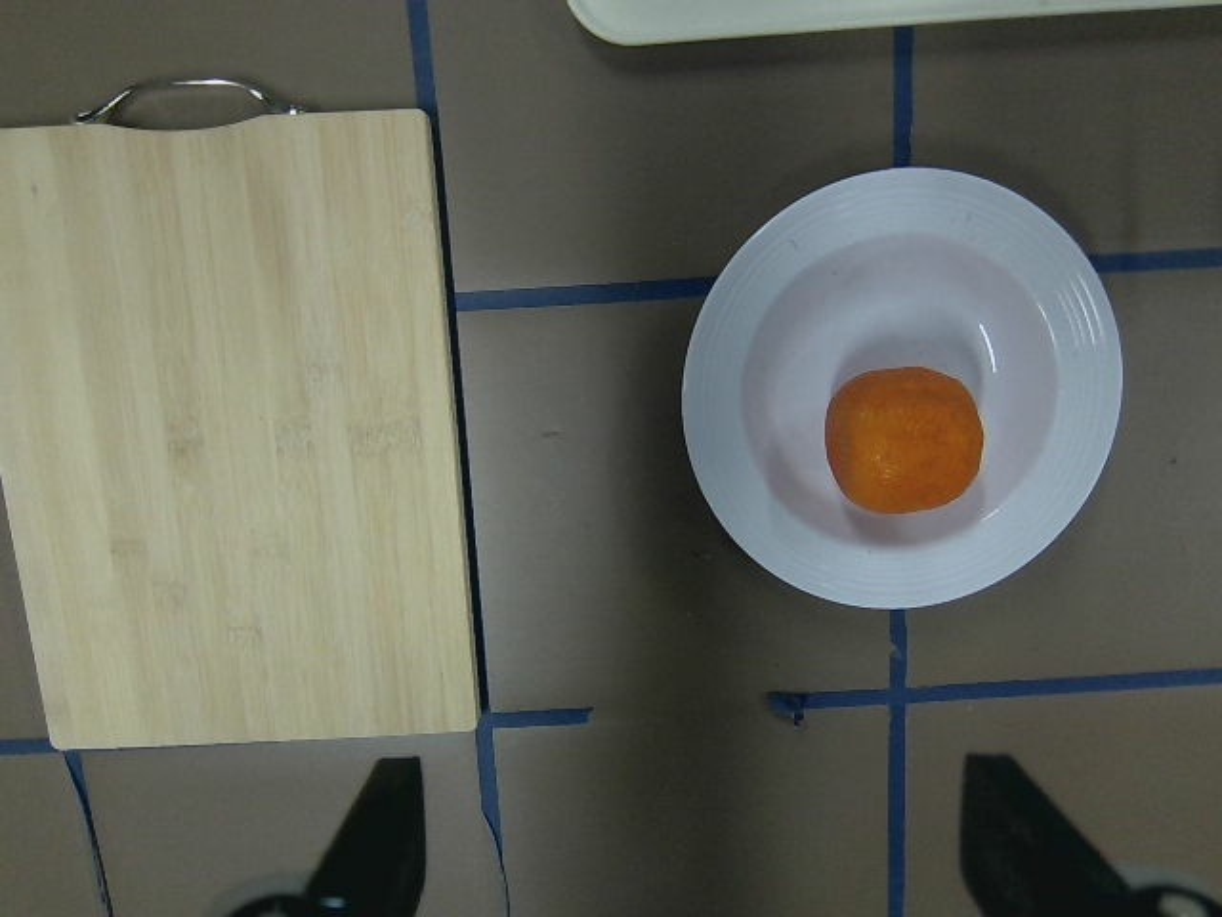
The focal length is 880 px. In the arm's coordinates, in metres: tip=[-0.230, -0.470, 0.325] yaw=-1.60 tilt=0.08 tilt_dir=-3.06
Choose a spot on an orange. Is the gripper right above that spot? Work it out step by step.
Orange: pixel (905, 434)
Spot straight below the gripper: (633, 455)
Gap right in the image ≈ 0.124 m
Gap up in the image ≈ 0.022 m
Image right, in the arm's axes = (cos(yaw), sin(yaw)) = (cos(-1.60), sin(-1.60)) = (-0.029, -1.000)
Image up, in the arm's axes = (-sin(yaw), cos(yaw)) = (1.000, -0.029)
Move = gap right × image right + gap up × image up = 0.124 × (-0.029, -1.000) + 0.022 × (1.000, -0.029) = (0.018, -0.125) m
Goal = tip + move = (-0.230, -0.470) + (0.018, -0.125) = (-0.212, -0.595) m
Length of the move = √(0.018² + (-0.125)²) = 0.126 m
Lined up (within 0.02 m)? 0.126 ≥ 0.02, so no
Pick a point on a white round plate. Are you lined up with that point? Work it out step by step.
White round plate: pixel (930, 268)
Spot straight below the gripper: (633, 455)
Gap right in the image ≈ 0.151 m
Gap up in the image ≈ 0.098 m
Image right, in the arm's axes = (cos(yaw), sin(yaw)) = (cos(-1.60), sin(-1.60)) = (-0.029, -1.000)
Image up, in the arm's axes = (-sin(yaw), cos(yaw)) = (1.000, -0.029)
Move = gap right × image right + gap up × image up = 0.151 × (-0.029, -1.000) + 0.098 × (1.000, -0.029) = (0.094, -0.154) m
Goal = tip + move = (-0.230, -0.470) + (0.094, -0.154) = (-0.136, -0.624) m
Length of the move = √(0.094² + (-0.154)²) = 0.180 m
Lined up (within 0.02 m)? 0.180 ≥ 0.02, so no
